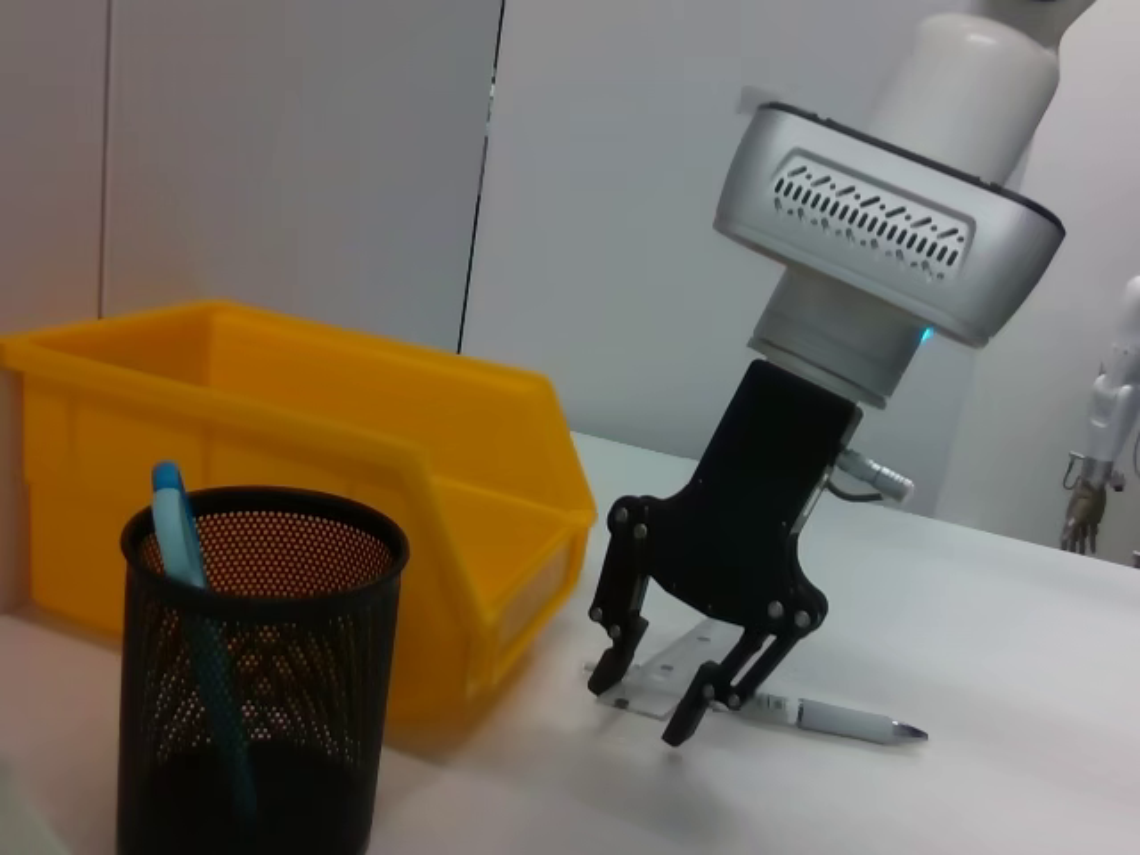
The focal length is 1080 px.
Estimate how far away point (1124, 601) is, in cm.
68.0
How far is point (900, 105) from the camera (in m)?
0.34
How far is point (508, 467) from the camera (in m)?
0.51
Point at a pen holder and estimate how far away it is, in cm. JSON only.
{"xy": [282, 645], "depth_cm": 29.7}
